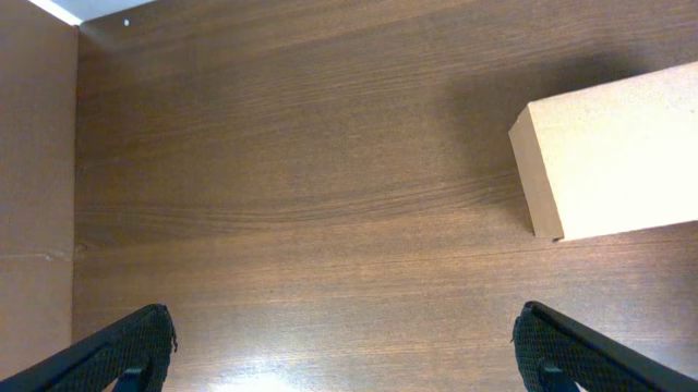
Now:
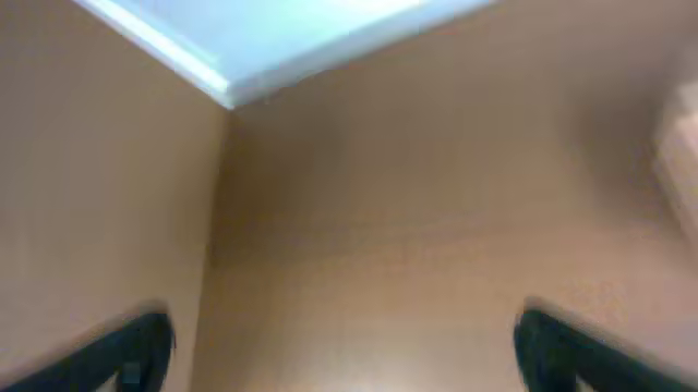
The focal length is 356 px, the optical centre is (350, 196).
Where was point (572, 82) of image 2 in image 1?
[452, 90]
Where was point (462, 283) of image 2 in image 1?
[350, 275]
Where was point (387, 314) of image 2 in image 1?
[281, 304]
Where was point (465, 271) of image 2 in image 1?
[352, 264]
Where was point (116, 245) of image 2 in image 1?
out of view
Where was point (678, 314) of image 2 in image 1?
[511, 297]
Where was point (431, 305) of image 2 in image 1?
[321, 295]
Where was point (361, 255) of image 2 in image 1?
[254, 247]
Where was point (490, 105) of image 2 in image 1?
[381, 103]
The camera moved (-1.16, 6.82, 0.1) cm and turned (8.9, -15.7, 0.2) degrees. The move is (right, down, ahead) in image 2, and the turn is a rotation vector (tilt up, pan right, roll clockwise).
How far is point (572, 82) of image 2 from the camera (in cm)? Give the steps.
Match in image 1: (452, 90)
Lens distortion: small
Without the rotation = (452, 90) rotated by (-8.9, 15.7, -0.2) degrees = (563, 138)
Shift in y = 138 - 82 = 56 px
Pixels from centre = 138 - 196 = -58 px
Depth = (focal length * move down - pixels from centre * move ahead) / shift = (356 * 6.82 - (-58) * 0.1) / 56 = (2427.92 - (-5.8)) / 56 = 2433.72 / 56 = 43.5 cm
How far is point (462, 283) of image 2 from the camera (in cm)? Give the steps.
Match in image 1: (350, 275)
Lens distortion: small
Without the rotation = (350, 275) rotated by (-8.9, 15.7, -0.2) degrees = (453, 340)
Shift in y = 340 - 283 = 57 px
Pixels from centre = 340 - 196 = 144 px
Depth = (focal length * move down - pixels from centre * move ahead) / shift = (356 * 6.82 - 144 * 0.1) / 57 = (2427.92 - 14.4) / 57 = 2413.52 / 57 = 42.3 cm
